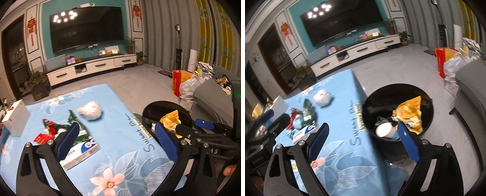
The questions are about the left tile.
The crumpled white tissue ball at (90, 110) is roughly 8 cm across.
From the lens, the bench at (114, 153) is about 23 cm away.
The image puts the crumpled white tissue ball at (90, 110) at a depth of 32 cm.
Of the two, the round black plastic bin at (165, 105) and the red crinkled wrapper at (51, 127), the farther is the round black plastic bin.
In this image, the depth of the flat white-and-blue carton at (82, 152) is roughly 22 cm.
